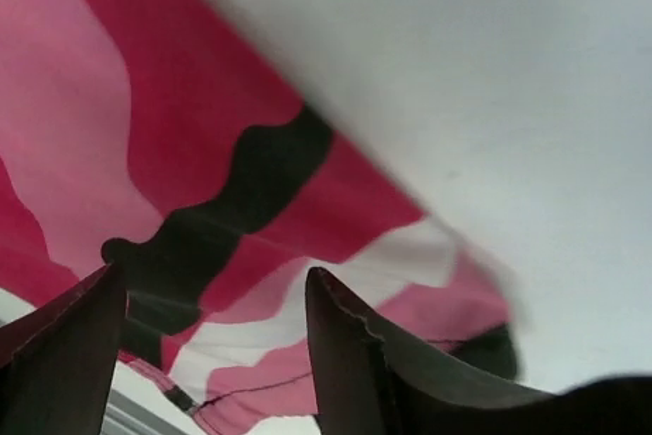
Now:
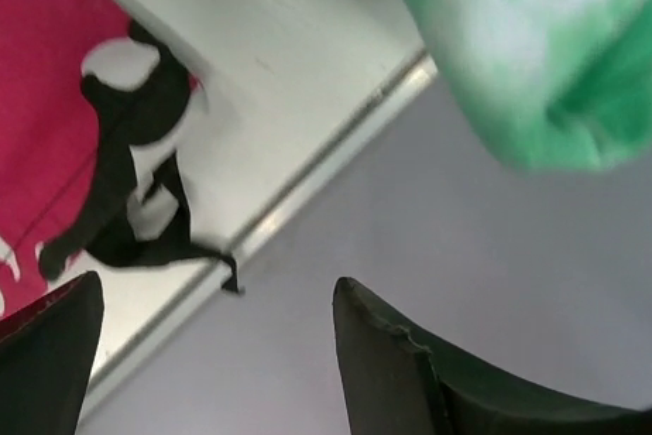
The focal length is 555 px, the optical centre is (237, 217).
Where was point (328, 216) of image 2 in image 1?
out of view
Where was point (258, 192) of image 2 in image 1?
out of view
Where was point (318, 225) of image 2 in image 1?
out of view
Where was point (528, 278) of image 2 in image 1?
out of view
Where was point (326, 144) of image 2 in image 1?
out of view
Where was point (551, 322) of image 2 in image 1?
out of view
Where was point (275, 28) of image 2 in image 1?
out of view
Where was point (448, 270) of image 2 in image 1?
out of view
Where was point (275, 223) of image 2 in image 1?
out of view
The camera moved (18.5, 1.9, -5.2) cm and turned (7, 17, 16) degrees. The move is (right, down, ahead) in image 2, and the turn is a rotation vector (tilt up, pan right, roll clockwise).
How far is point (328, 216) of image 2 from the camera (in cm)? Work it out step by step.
In image 1: out of view, so can't triangulate
Depth ≈ 28.7 cm
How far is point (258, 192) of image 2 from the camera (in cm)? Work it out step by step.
In image 1: out of view, so can't triangulate
Depth ≈ 27.2 cm
